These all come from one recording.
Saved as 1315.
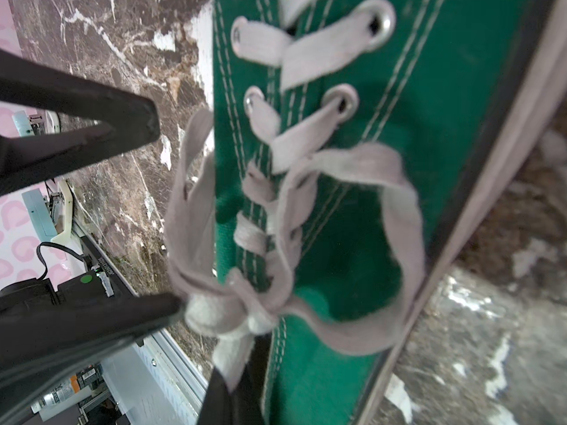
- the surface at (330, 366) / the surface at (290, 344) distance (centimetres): 2
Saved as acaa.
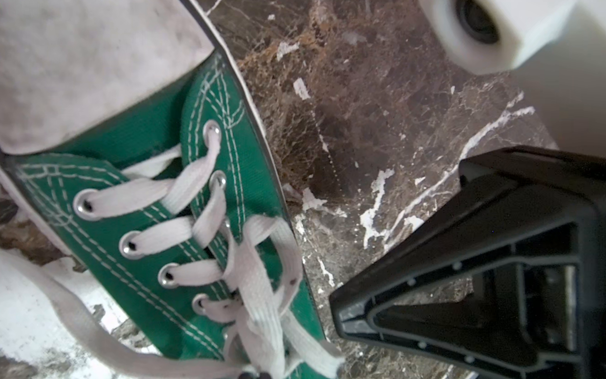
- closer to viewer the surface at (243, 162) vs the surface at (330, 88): surface at (243, 162)
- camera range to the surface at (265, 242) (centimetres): 13
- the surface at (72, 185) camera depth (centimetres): 8
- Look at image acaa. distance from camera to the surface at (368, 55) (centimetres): 19
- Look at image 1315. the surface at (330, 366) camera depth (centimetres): 11
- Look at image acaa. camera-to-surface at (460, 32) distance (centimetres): 11
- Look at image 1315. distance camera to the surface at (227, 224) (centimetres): 11
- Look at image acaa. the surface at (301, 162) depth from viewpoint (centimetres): 17
